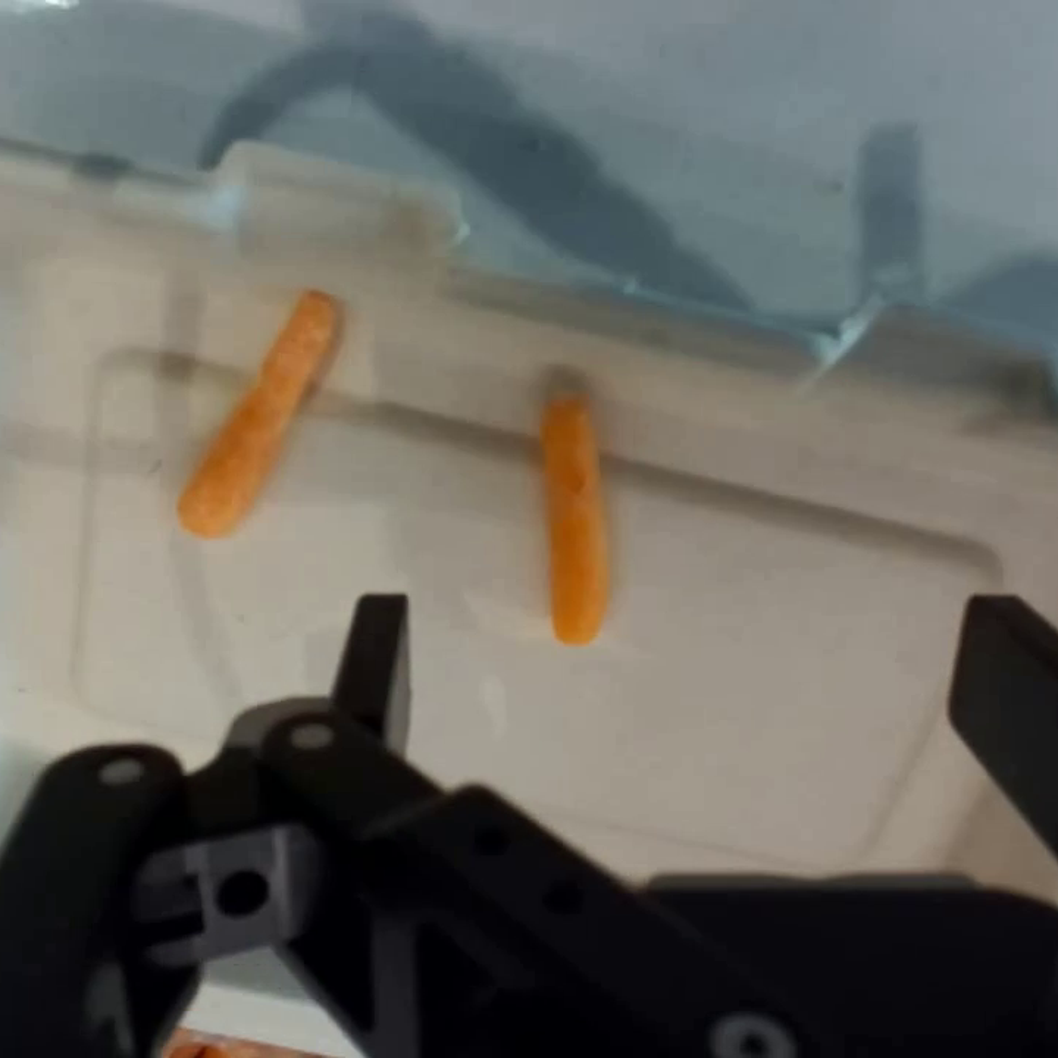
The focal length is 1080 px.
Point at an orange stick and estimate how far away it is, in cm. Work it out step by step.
Position in the image: (243, 453)
Edges: (197, 534), (333, 300)
Size in the image = √((333 − 197)² + (534 − 300)²) = 271 px
True size ≈ 4.5 cm
Depth = focal length × true size ÷ size in the image = 1080 × 4.5 ÷ 271 = 17.9 cm
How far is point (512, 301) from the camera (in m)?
0.146
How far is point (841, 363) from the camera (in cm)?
14.8
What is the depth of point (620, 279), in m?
0.170
